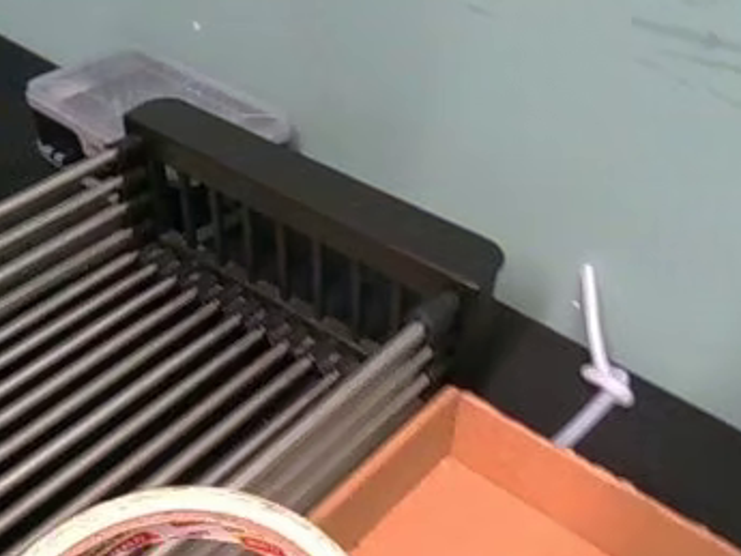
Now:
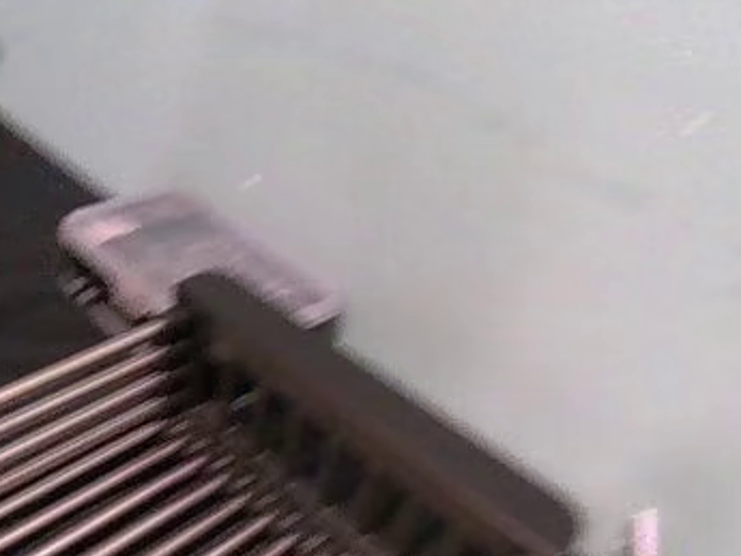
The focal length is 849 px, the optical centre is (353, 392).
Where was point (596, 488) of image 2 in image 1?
[537, 254]
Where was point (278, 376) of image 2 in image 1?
[218, 178]
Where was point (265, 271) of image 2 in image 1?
[216, 107]
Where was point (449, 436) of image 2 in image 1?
[377, 203]
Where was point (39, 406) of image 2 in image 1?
[13, 234]
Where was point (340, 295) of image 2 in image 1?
[289, 119]
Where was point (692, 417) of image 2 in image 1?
[606, 161]
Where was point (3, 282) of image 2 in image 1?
out of view
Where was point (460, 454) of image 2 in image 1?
[387, 215]
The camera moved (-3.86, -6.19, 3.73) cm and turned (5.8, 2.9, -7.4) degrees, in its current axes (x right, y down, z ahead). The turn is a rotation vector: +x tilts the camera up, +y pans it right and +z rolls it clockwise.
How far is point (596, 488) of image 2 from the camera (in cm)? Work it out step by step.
Same point in image 1: (537, 254)
Lens distortion: small
With the camera's turn undone = (537, 254) rotated by (-5.8, -2.9, 7.4) degrees = (501, 363)
Disparity in y = 363 - 488 = -125 px
Pixels from centre = 363 - 392 = -29 px
Depth = (focal length * move down - pixels from centre * move ahead) / disparity = (849 * (-6.19) - (-29) * 3.73) / (-125) = (-5255.31 - (-108.17)) / (-125) = -5147.14 / (-125) = 41.2 cm
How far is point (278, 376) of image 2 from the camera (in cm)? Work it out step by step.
Same point in image 1: (218, 178)
Lens distortion: small
With the camera's turn undone = (218, 178) rotated by (-5.8, -2.9, 7.4) degrees = (200, 248)
Disparity in y = 248 - 376 = -128 px
Pixels from centre = 248 - 392 = -144 px
Depth = (focal length * move down - pixels from centre * move ahead) / disparity = (849 * (-6.19) - (-144) * 3.73) / (-128) = (-5255.31 - (-537.12)) / (-128) = -4718.19 / (-128) = 36.9 cm
